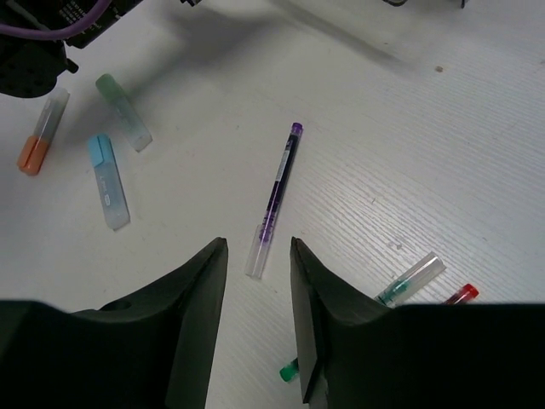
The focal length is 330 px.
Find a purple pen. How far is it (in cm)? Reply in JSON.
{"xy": [278, 182], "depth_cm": 29.1}
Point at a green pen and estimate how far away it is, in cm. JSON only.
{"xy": [410, 279], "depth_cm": 23.7}
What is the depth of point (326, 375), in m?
0.068
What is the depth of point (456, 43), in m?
0.284
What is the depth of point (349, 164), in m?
0.283
